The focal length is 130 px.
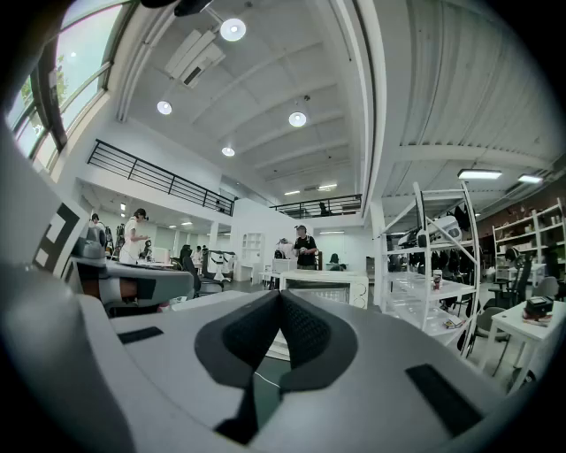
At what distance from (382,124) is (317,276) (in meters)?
1.645

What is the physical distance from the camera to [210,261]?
422.3 cm

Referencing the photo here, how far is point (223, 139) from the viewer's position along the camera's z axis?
4761 millimetres

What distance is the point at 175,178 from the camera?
404.5 cm

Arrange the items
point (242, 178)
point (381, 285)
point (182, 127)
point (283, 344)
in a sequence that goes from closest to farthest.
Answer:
1. point (283, 344)
2. point (381, 285)
3. point (182, 127)
4. point (242, 178)

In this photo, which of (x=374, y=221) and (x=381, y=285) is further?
(x=374, y=221)

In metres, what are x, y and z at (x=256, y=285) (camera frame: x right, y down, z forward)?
(-0.852, 1.944, 4.040)

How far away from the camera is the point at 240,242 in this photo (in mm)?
5135

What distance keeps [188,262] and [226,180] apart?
5586 mm

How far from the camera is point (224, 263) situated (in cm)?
426.2

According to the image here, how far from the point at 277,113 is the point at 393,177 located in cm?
405.1

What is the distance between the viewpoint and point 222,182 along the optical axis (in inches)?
232.30

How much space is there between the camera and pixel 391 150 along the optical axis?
1.272 m

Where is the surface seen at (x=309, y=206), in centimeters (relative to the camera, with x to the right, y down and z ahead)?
(119.3, -83.0, 586.8)

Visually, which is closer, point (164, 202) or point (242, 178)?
point (164, 202)

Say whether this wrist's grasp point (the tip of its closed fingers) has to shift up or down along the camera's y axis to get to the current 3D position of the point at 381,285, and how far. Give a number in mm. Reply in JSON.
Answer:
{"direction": "down", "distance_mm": 1240}

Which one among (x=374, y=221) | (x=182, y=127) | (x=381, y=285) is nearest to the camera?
(x=381, y=285)

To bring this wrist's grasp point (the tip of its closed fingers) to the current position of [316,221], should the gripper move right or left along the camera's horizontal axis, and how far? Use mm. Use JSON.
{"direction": "right", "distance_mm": 1448}

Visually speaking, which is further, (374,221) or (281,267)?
(374,221)

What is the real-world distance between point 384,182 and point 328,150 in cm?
367.1

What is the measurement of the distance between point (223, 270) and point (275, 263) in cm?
262.8

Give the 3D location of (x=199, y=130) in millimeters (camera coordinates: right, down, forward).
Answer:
(-3340, -3811, 4183)

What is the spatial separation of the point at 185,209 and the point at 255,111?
4252mm

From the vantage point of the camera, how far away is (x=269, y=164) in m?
5.909

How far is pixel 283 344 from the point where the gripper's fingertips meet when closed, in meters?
0.519

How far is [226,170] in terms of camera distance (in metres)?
5.606

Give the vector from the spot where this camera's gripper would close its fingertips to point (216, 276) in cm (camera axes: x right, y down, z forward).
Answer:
(-209.8, 158.3, 372.8)
